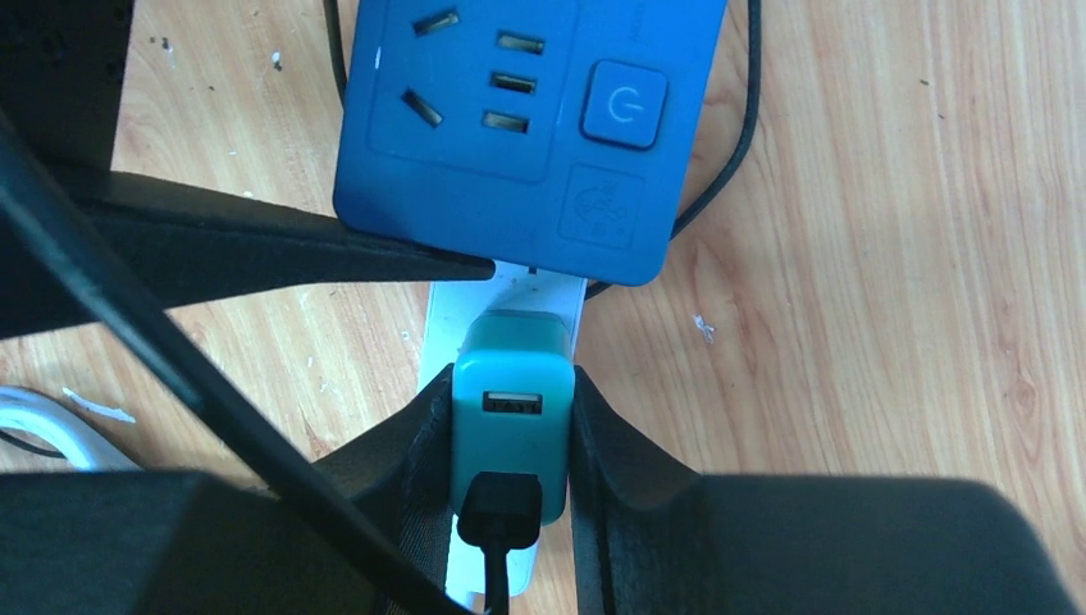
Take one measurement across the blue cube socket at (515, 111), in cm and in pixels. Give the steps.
True size ≈ 5.8 cm
Edges: (350, 79), (692, 146)
Apparent size = sqrt((692 - 350)^2 + (146 - 79)^2) = 349 px
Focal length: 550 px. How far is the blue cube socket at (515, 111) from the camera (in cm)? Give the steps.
Distance = focal length * true size / apparent size = 550 * 5.8 / 349 = 9.1 cm
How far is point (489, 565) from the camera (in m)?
0.104
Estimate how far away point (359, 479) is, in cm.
7.4
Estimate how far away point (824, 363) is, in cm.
17.8
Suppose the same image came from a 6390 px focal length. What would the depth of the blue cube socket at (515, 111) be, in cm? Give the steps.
Distance = focal length * true size / apparent size = 6390 * 5.8 / 349 = 106.2 cm
